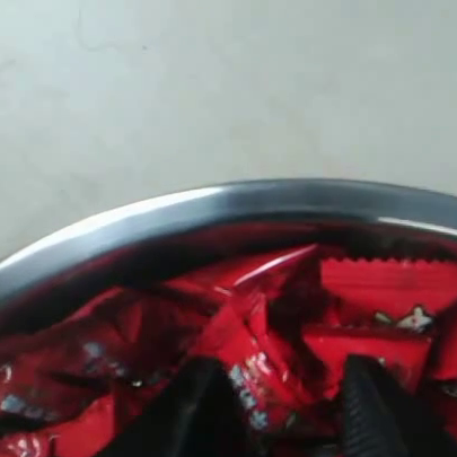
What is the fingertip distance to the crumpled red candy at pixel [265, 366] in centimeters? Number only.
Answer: 1.5
